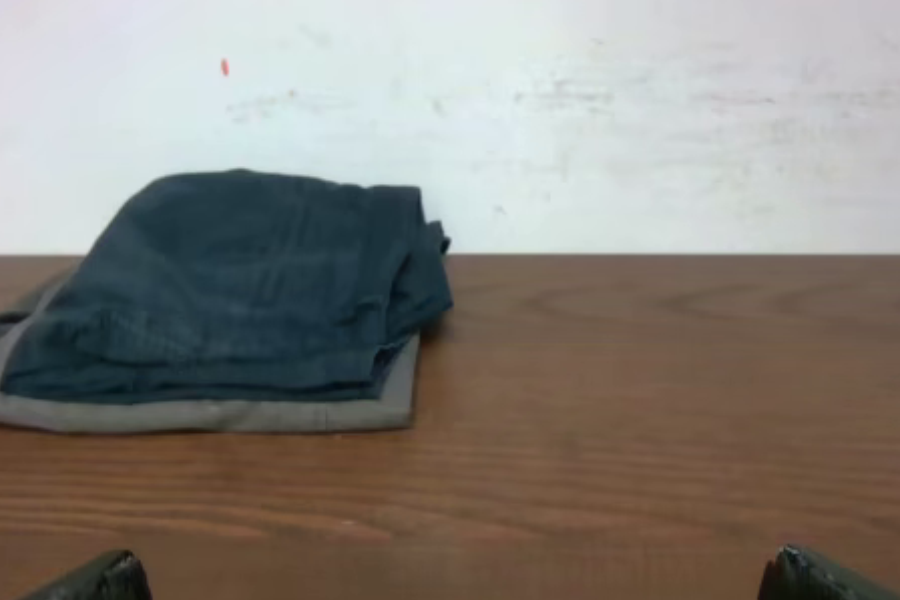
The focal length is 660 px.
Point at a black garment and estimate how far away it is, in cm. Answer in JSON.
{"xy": [256, 287], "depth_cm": 45.1}
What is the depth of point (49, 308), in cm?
39.4
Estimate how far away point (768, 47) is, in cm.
52.0
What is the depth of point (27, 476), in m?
0.358
